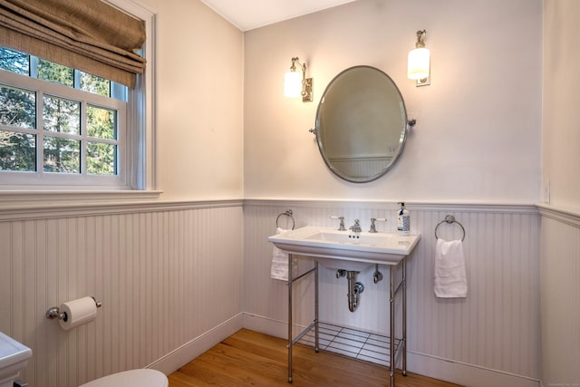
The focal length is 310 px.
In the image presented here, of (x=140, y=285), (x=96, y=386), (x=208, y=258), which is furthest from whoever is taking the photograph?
(x=208, y=258)

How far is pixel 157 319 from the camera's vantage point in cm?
187

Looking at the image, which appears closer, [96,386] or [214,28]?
[96,386]

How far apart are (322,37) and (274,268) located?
1.72 meters

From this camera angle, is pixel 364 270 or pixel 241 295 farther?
pixel 241 295

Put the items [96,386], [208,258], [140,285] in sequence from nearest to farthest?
1. [96,386]
2. [140,285]
3. [208,258]

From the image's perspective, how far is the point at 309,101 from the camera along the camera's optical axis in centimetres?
230

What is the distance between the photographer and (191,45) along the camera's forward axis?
209cm

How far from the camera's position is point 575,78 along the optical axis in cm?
122

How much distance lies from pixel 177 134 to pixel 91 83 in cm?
52

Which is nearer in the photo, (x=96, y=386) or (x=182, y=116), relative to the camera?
(x=96, y=386)

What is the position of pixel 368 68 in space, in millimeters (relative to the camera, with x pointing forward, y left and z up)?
(2094, -529, 844)

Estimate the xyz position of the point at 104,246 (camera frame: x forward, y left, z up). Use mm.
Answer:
(1574, 940, -271)

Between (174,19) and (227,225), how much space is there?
1.44 meters

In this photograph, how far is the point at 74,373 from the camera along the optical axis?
1447mm

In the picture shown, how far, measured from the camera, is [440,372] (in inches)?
75.1

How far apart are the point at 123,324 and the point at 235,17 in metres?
2.22

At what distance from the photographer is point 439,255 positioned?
184 centimetres

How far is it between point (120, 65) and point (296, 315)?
1999 millimetres

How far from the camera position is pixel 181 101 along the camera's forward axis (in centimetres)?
202

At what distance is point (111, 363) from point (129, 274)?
45 cm

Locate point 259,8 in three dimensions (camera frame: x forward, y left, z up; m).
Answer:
(2.25, 0.22, 1.34)

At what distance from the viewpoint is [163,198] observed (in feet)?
6.23
